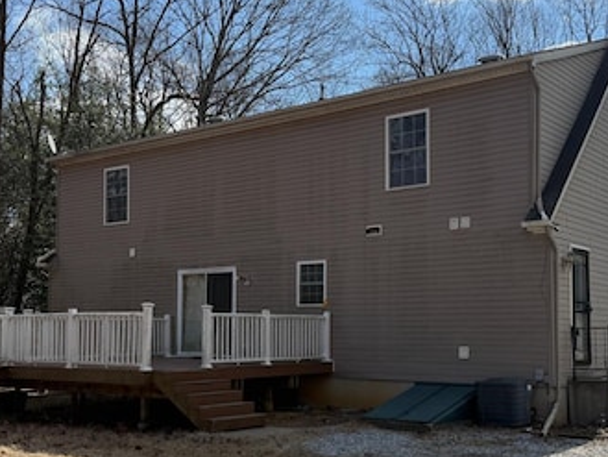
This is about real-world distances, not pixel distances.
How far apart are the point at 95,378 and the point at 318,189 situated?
17.4ft

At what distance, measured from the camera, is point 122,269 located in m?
17.7

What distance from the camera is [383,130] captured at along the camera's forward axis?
1438 cm

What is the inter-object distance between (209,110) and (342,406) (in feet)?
53.5

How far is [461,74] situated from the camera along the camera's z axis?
1332cm

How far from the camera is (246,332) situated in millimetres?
12888

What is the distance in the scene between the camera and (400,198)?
14028 mm

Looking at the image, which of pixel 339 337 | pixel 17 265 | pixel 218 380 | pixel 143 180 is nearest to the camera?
pixel 218 380

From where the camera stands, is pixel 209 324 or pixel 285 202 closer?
pixel 209 324

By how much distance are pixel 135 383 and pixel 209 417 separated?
1.17 metres

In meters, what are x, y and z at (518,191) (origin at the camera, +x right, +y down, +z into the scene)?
(3.28, -0.56, 12.79)

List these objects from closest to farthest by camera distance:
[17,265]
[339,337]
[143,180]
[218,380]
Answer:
[218,380]
[339,337]
[143,180]
[17,265]

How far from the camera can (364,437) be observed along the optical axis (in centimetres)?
1085

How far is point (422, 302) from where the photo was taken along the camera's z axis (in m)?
13.6

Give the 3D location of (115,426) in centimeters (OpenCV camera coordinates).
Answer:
(-283, 297, 1230)

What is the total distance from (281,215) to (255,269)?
1.14m

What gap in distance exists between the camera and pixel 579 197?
1363 cm

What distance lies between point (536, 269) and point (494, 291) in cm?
75

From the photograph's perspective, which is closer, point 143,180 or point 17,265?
point 143,180

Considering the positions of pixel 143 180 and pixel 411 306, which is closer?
pixel 411 306

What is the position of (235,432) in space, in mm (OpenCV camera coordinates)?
(-946, 2813, 11339)

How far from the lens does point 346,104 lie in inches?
575

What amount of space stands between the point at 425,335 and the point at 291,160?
13.9ft
